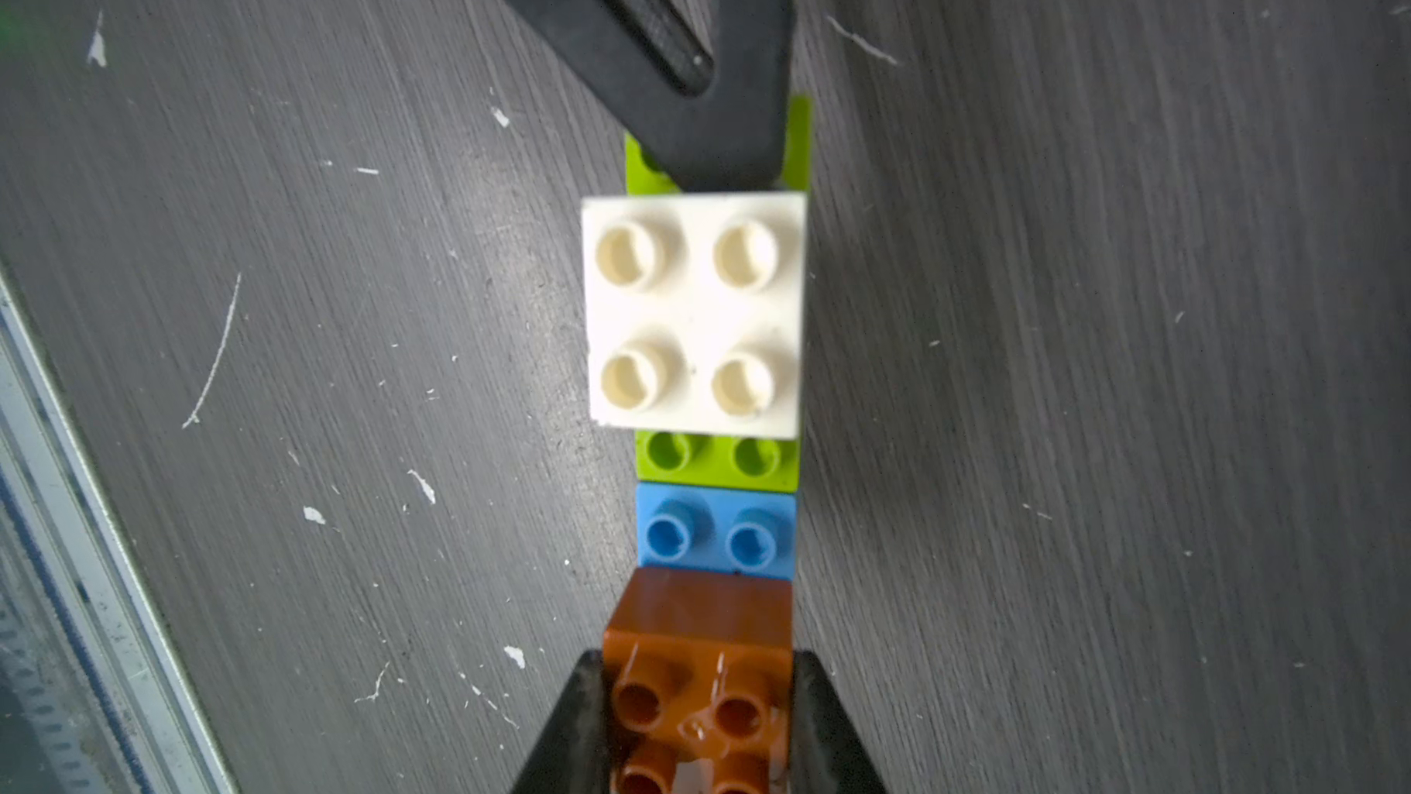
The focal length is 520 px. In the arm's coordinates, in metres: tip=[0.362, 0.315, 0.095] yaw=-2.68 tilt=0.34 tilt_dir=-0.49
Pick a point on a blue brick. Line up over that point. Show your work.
Blue brick: pixel (699, 527)
Going straight down, the gripper lands at: (753, 681)
Error right in the picture ≈ -0.011 m
Error up in the picture ≈ 0.025 m
Picture right, in the arm's axes = (cos(yaw), sin(yaw)) = (cos(-2.68), sin(-2.68)) = (-0.895, -0.445)
Picture up, in the arm's axes = (-sin(yaw), cos(yaw)) = (0.445, -0.895)
Move = error right · picture right + error up · picture up = -0.011 · (-0.895, -0.445) + 0.025 · (0.445, -0.895) = (0.021, -0.017) m
Target = tip + move = (0.362, 0.315) + (0.021, -0.017) = (0.383, 0.298) m
Distance to move = √(0.021² + (-0.017)²) = 0.027 m
Already lined up (within 0.02 m)? 0.027 ≥ 0.02, so no
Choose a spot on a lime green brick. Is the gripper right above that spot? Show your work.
Lime green brick: pixel (740, 463)
Going straight down, the gripper lands at: (753, 681)
Error right in the picture ≈ -0.004 m
Error up in the picture ≈ 0.038 m
Picture right, in the arm's axes = (cos(yaw), sin(yaw)) = (cos(-2.68), sin(-2.68)) = (-0.895, -0.445)
Picture up, in the arm's axes = (-sin(yaw), cos(yaw)) = (0.445, -0.895)
Move = error right · picture right + error up · picture up = -0.004 · (-0.895, -0.445) + 0.038 · (0.445, -0.895) = (0.020, -0.032) m
Target = tip + move = (0.362, 0.315) + (0.020, -0.032) = (0.382, 0.283) m
Distance to move = √(0.020² + (-0.032)²) = 0.038 m
Lined up (within 0.02 m)? 0.038 ≥ 0.02, so no
